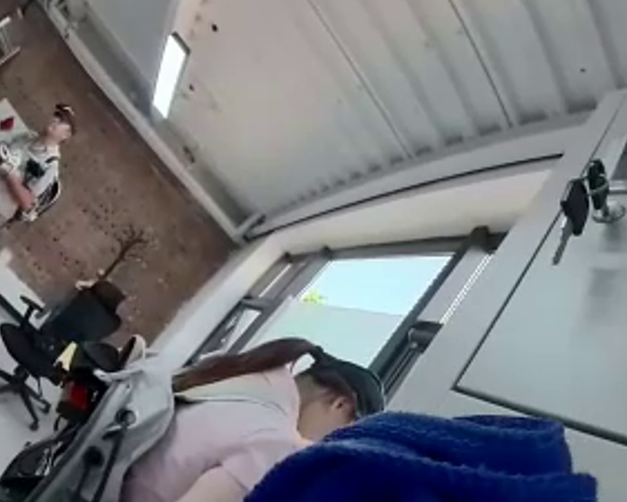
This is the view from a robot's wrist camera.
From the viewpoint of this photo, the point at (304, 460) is 0.09 metres away.
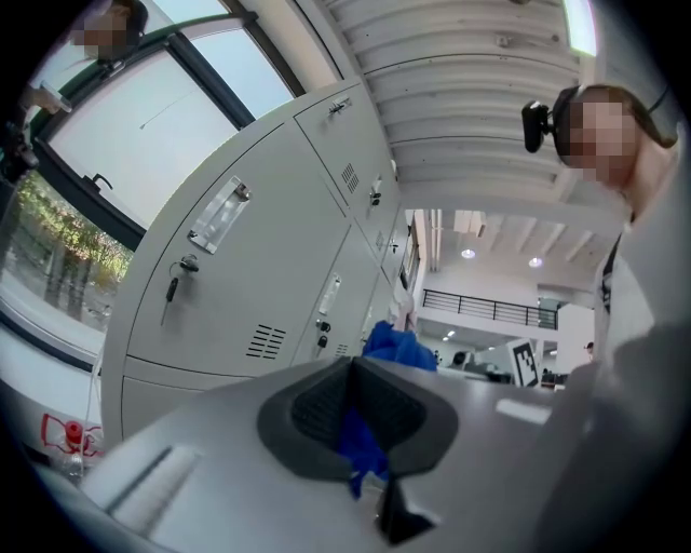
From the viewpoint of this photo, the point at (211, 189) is 0.16 metres away.
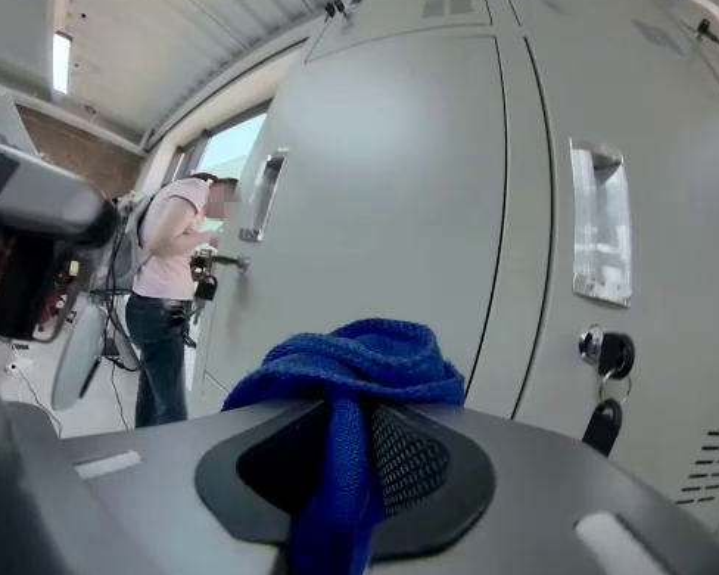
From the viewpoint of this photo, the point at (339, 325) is 0.16 metres away.
